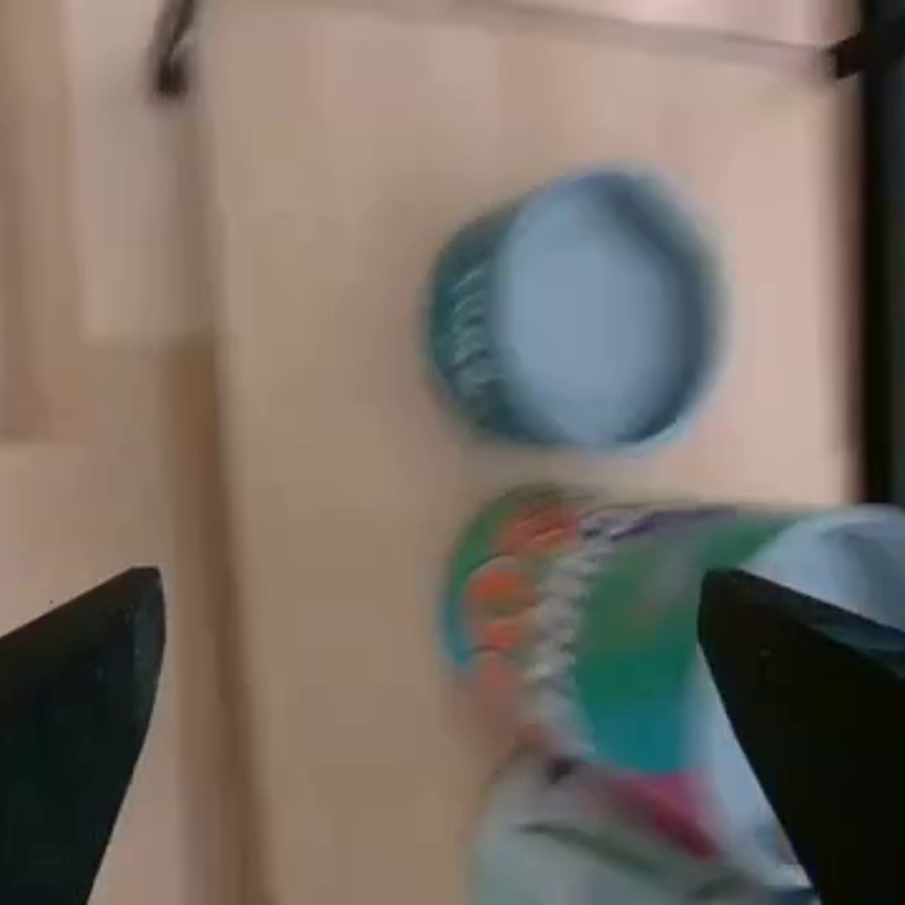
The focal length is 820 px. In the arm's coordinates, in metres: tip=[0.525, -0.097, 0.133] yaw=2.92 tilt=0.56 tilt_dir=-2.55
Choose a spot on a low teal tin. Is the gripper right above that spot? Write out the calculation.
Low teal tin: at (466, 343)
Where the gripper would land: (261, 550)
Offset right in the image ≈ 0.044 m
Offset up in the image ≈ 0.049 m
Image right, in the arm's axes = (cos(yaw), sin(yaw)) = (cos(2.92), sin(2.92)) = (-0.976, 0.220)
Image up, in the arm's axes = (-sin(yaw), cos(yaw)) = (-0.220, -0.976)
Move = offset right × image right + offset up × image up = 0.044 × (-0.976, 0.220) + 0.049 × (-0.220, -0.976) = (-0.054, -0.038) m
Target = tip + move = (0.525, -0.097) + (-0.054, -0.038) = (0.471, -0.135) m
Length of the move = √((-0.054)² + (-0.038)²) = 0.066 m
Lined up (within 0.02 m)? 0.066 ≥ 0.02, so no
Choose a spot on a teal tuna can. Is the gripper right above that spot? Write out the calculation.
Teal tuna can: at (529, 373)
Where the gripper would land: (261, 550)
Offset right in the image ≈ 0.053 m
Offset up in the image ≈ 0.042 m
Image right, in the arm's axes = (cos(yaw), sin(yaw)) = (cos(2.92), sin(2.92)) = (-0.976, 0.220)
Image up, in the arm's axes = (-sin(yaw), cos(yaw)) = (-0.220, -0.976)
Move = offset right × image right + offset up × image up = 0.053 × (-0.976, 0.220) + 0.042 × (-0.220, -0.976) = (-0.061, -0.029) m
Target = tip + move = (0.525, -0.097) + (-0.061, -0.029) = (0.464, -0.126) m
Length of the move = √((-0.061)² + (-0.029)²) = 0.068 m
Lined up (within 0.02 m)? 0.068 ≥ 0.02, so no
